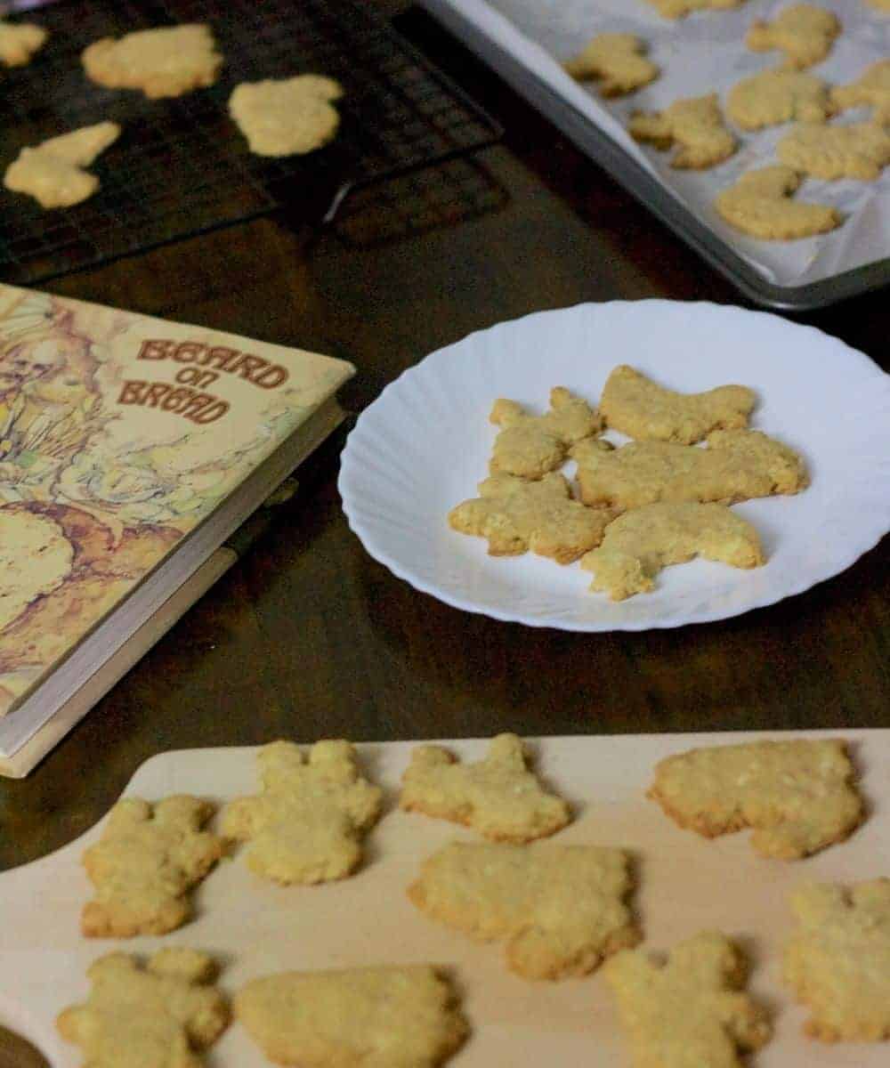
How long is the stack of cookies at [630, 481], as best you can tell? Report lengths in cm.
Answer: 12.5
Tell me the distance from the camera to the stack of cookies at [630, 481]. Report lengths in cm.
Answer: 72.5
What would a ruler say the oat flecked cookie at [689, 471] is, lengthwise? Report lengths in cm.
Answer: 7.9
